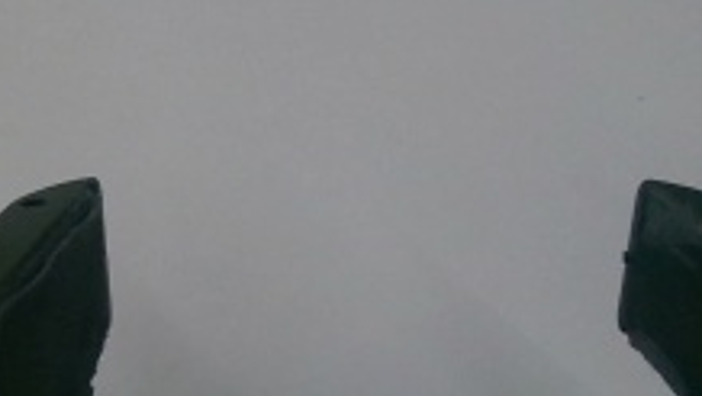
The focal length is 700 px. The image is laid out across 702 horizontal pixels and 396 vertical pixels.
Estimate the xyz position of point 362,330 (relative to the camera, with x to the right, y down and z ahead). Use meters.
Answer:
(0.002, 0.030, 0.159)

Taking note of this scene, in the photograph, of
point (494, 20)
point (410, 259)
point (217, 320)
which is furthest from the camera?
point (494, 20)

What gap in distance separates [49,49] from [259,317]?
109mm

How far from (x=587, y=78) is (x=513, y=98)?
36mm

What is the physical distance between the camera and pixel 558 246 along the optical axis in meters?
0.19

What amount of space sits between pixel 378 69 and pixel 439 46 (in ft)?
0.10

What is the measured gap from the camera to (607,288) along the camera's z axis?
0.606 feet

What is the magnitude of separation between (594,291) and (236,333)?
0.09 meters

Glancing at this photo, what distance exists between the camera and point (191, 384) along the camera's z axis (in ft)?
0.46

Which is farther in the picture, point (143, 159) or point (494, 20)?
point (494, 20)

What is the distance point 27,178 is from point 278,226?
0.205 ft

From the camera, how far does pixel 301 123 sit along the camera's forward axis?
0.666 ft

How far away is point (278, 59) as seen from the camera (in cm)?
22.2

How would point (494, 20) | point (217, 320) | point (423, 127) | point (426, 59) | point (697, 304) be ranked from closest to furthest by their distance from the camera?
point (697, 304)
point (217, 320)
point (423, 127)
point (426, 59)
point (494, 20)

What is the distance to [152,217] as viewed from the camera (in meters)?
0.17

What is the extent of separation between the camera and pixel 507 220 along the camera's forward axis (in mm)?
194

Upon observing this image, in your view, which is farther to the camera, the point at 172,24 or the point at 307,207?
the point at 172,24

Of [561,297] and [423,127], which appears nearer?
[561,297]

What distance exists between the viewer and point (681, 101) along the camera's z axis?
0.26 m

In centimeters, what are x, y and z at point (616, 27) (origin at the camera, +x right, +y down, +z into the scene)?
(10.5, -6.8, 28.4)

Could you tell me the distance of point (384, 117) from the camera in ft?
0.70

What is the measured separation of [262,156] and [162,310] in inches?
2.19

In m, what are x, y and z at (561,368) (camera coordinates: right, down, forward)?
(0.048, 0.039, 0.164)
